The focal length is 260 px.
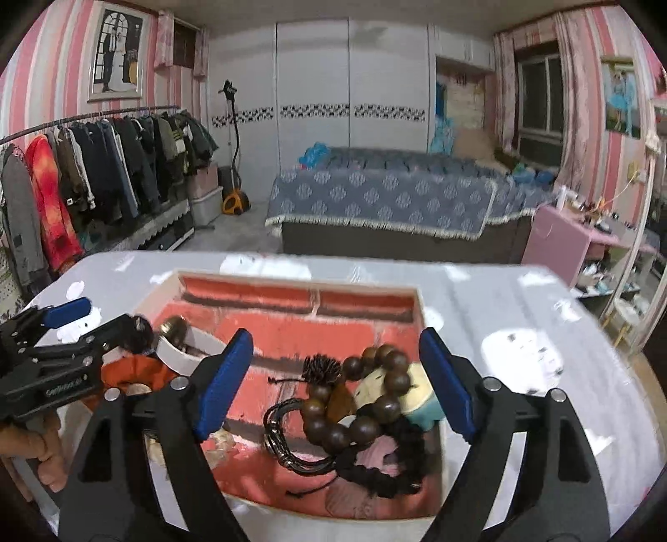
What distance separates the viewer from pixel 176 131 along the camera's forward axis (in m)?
1.694

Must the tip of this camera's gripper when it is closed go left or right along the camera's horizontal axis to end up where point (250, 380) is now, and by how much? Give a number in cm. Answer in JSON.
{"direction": "left", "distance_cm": 7.7}

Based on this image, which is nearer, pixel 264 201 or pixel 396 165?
pixel 396 165

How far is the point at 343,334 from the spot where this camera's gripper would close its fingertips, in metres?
0.141

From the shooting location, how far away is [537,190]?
1.234m

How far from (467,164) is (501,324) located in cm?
288.6

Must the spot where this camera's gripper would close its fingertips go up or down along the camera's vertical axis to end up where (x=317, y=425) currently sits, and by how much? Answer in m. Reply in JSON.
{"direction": "down", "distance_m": 0.071}

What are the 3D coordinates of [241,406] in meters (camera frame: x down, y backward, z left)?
(0.120, -0.187, 0.078)

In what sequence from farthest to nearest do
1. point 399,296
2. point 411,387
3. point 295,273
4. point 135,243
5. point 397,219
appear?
point 135,243 > point 397,219 > point 295,273 > point 399,296 > point 411,387

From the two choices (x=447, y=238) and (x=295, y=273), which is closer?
(x=295, y=273)

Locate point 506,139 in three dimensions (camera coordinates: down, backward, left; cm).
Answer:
(-152.7, -232.0, -210.5)

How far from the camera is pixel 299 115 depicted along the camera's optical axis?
9.361ft

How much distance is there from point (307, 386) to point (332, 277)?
0.593 ft

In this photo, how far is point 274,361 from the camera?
0.233 meters

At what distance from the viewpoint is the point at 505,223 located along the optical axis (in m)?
1.339

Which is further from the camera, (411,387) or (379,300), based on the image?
(379,300)

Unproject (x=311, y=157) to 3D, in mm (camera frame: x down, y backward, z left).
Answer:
(-1069, -2401, 217)

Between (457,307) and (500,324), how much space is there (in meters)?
0.060

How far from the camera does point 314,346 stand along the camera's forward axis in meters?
0.251

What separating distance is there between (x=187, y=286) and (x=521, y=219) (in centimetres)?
176.8

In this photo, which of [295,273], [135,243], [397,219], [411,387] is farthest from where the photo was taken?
[135,243]

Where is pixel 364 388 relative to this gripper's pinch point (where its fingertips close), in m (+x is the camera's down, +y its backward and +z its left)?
(0.054, -0.044, -0.022)

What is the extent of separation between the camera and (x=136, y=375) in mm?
150

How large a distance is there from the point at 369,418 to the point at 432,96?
3552mm

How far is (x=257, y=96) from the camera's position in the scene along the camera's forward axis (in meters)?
2.713

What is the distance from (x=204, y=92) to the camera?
262.3 cm

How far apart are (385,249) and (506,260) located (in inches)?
34.87
